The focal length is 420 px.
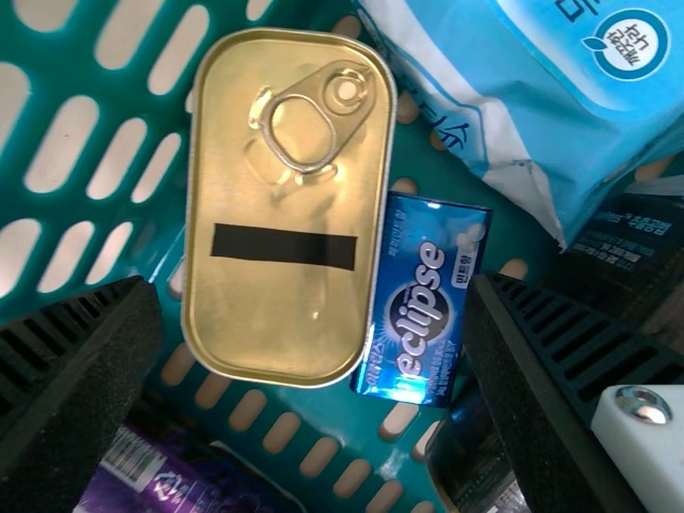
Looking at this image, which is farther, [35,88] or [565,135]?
[565,135]

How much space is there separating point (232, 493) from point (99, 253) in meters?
0.10

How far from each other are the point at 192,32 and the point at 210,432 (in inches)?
6.05

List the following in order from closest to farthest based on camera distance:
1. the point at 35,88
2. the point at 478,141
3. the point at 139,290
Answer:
1. the point at 35,88
2. the point at 139,290
3. the point at 478,141

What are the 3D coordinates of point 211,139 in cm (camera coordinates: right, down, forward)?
(-3.7, -3.1, 11.9)

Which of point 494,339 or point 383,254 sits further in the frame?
point 383,254

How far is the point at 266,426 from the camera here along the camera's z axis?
18.1cm

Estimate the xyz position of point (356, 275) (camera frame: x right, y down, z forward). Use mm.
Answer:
(4, 7, 122)

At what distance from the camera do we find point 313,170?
0.388ft

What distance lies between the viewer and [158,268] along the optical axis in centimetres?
17.2

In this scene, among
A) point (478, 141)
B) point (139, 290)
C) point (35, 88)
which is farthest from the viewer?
point (478, 141)

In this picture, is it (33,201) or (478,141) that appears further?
(478,141)

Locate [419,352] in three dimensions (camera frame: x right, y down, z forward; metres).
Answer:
(0.028, 0.037, 0.151)

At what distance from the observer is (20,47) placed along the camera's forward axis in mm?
77

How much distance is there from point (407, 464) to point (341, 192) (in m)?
0.13

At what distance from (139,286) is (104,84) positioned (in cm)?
5.0

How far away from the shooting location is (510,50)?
0.12 meters

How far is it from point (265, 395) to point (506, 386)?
0.389 ft

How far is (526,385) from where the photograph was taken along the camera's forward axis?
0.08m

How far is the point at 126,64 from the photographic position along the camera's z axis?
99mm

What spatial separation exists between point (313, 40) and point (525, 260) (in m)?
0.12

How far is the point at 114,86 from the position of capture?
0.10 m

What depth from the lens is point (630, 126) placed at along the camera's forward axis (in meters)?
0.12
